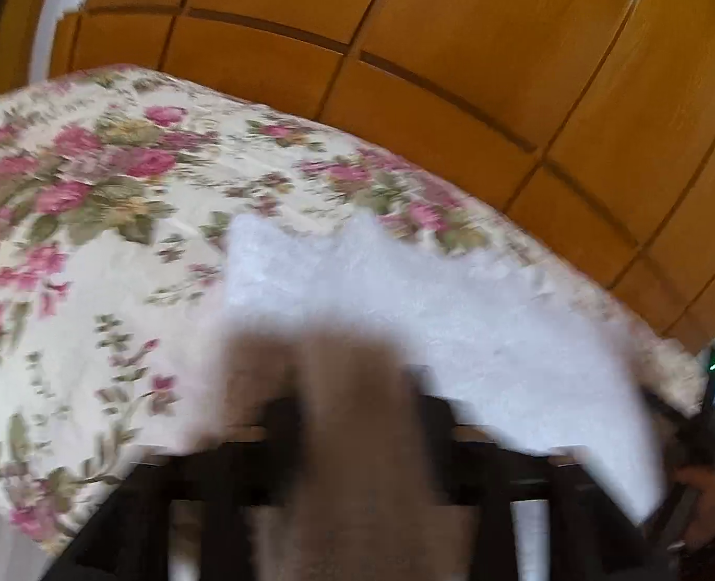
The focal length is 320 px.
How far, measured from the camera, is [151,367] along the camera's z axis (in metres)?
0.114

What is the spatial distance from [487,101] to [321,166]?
1.137ft

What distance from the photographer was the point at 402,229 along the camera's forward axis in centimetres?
30.4

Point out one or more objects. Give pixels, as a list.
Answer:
- floral bedspread (72, 270)
- white knitted garment (464, 322)

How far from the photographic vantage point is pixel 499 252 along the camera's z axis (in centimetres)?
35.6

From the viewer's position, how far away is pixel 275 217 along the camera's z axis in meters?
0.234

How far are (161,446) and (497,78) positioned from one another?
2.015 feet

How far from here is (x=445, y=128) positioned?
0.496 metres

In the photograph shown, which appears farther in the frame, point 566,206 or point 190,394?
point 566,206

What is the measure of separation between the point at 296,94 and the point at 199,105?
22.1 cm

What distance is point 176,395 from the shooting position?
112 mm

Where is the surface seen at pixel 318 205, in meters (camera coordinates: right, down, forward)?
(-0.034, -0.074, 0.273)

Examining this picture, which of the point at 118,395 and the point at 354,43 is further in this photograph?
the point at 354,43

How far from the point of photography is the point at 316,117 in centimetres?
51.8

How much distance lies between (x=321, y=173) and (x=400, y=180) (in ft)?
0.366

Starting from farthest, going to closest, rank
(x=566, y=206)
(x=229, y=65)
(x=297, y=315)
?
1. (x=566, y=206)
2. (x=229, y=65)
3. (x=297, y=315)

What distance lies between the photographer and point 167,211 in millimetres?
185

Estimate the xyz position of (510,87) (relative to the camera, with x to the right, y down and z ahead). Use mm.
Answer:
(260, -349, 424)
